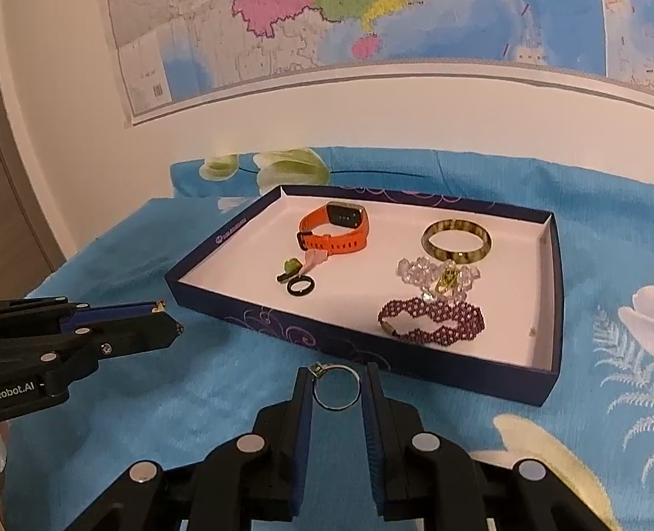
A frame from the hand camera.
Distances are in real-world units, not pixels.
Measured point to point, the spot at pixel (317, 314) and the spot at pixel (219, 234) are 5.6 in apart.
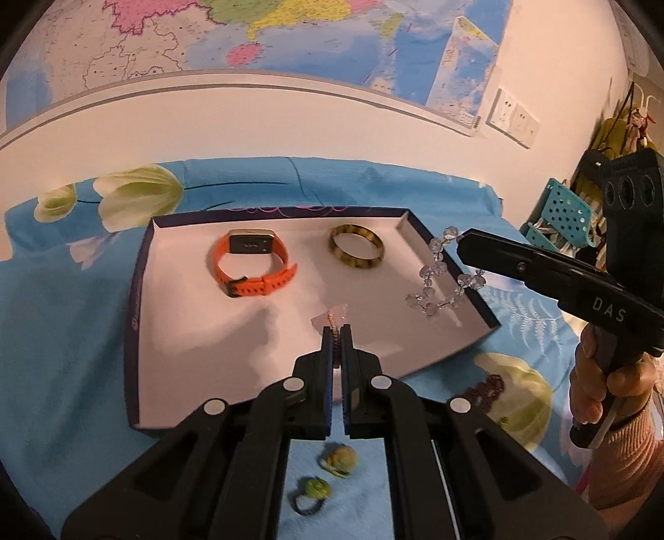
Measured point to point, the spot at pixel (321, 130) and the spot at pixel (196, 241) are 8.3 in apart.
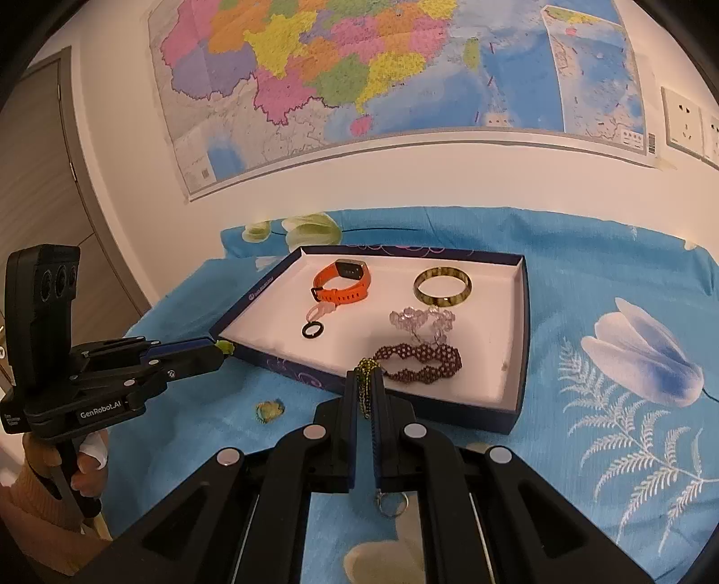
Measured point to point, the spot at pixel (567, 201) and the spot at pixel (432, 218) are 7.8 in apart.
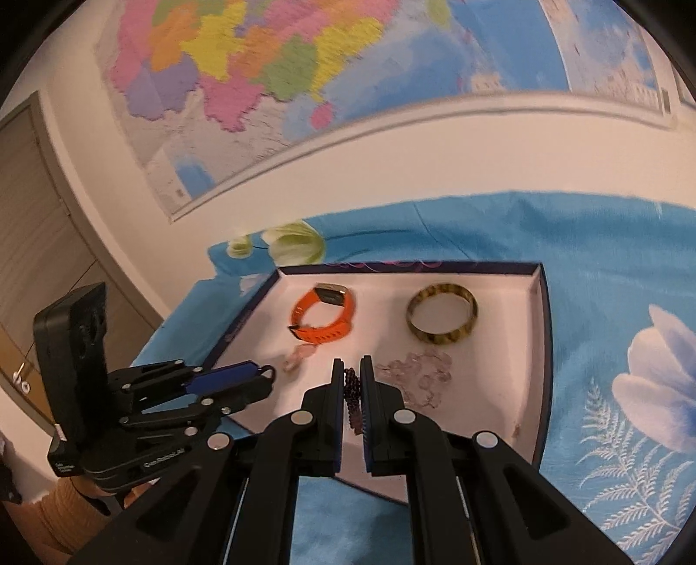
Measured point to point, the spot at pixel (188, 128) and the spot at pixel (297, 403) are 18.1 in apart.
